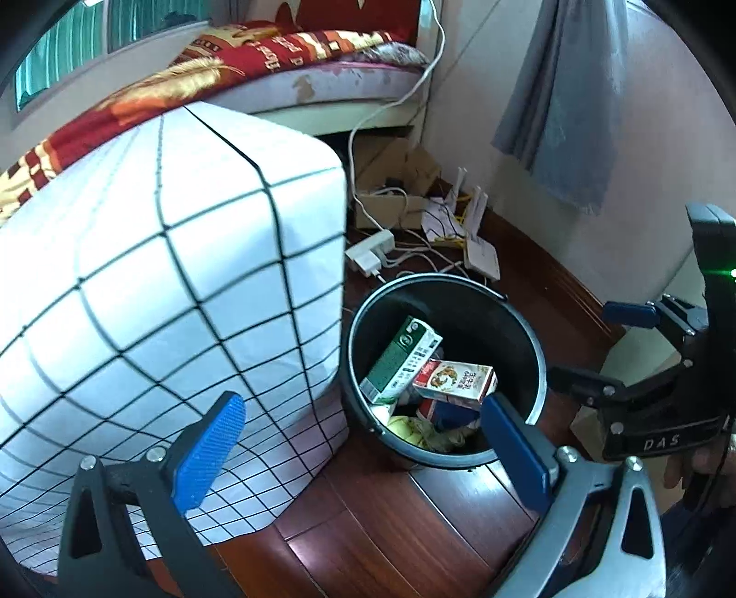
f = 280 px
What's the camera depth reading for pixel 235,88? Tell me briefly. -> The estimated depth of pixel 235,88 from the camera is 0.426 m.
the camera and pixel 299,550 less than 0.1 m apart? -> No
Pixel 558,301 — depth? Tell me briefly. -> Pixel 558,301 appears at a camera distance of 0.680 m.
Am I right that pixel 324,330 is closer to the camera than pixel 543,243, or not? -> Yes
